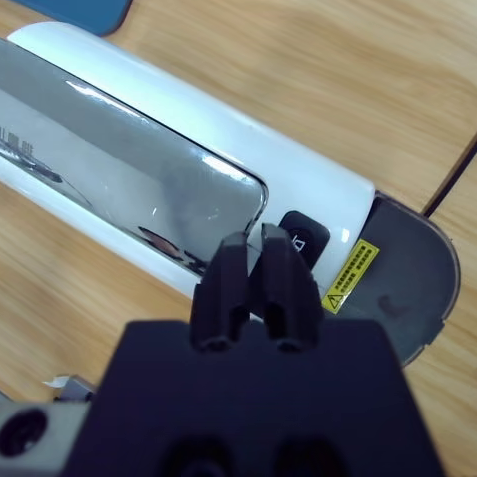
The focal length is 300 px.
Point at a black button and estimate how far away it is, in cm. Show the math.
Pixel: (304, 237)
Edge pixels: (291, 211), (321, 252)
Apparent size = sqrt((321 - 291)**2 + (252 - 211)**2) = 51 px
Physical size ~ 2.0 cm
Distance = focal length * physical size / apparent size = 300 * 2.0 / 51 = 11.8 cm
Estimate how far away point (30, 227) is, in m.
0.395
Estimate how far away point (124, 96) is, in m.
0.131
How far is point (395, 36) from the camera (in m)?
0.294
